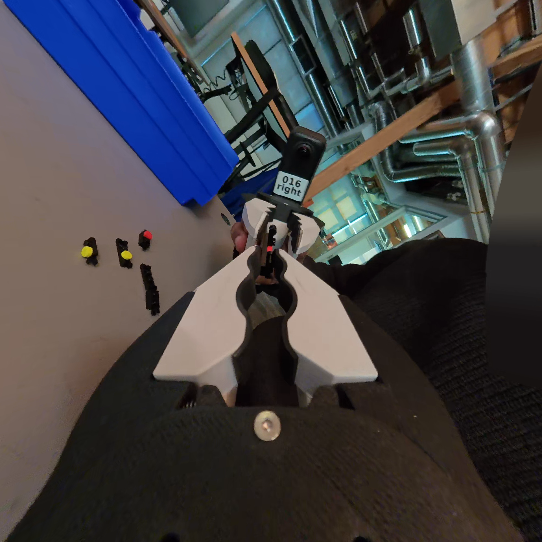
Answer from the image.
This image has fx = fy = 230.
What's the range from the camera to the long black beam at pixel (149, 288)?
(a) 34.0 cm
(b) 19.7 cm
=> b
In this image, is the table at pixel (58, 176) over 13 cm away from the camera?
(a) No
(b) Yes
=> b
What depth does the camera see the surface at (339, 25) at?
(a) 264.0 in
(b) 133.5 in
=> b
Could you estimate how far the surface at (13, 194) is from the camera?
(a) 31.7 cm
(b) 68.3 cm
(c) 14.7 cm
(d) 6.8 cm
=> c
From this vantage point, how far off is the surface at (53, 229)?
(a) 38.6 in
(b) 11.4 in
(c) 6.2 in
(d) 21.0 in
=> c
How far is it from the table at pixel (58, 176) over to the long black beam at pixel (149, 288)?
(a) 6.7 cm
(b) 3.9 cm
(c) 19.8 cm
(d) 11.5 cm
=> d
